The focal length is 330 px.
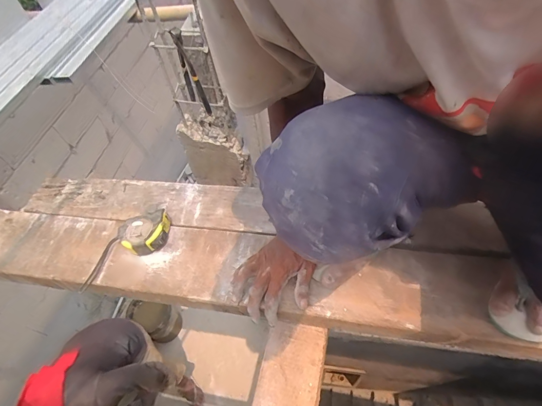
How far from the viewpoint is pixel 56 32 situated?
1.30 meters

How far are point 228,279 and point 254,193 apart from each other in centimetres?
20.2

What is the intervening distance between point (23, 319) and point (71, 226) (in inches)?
59.66

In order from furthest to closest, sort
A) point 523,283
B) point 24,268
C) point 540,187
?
point 24,268
point 523,283
point 540,187

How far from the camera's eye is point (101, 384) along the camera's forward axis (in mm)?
1202

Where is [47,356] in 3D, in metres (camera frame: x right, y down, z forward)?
(-1.335, 0.917, 1.951)

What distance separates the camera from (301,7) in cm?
22.9

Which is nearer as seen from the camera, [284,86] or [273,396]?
[284,86]

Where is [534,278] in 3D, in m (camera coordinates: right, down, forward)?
(0.270, 0.077, 0.334)

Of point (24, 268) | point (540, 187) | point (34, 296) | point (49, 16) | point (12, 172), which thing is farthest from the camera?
point (34, 296)

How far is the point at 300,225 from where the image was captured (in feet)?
0.77

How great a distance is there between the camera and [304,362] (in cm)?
58.8

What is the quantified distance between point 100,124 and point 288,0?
7.594 feet

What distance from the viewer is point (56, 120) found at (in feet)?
5.79

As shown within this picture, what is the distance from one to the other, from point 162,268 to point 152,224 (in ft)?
0.29

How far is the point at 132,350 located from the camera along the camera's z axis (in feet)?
5.17

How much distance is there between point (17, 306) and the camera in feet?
5.65

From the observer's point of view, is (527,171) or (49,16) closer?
(527,171)

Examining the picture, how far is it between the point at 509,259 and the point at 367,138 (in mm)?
512

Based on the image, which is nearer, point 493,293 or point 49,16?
point 493,293

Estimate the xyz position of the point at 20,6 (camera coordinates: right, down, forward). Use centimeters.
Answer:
(-132.4, -104.1, 172.8)

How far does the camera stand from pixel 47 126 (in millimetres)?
1689

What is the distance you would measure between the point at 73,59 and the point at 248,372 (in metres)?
2.08
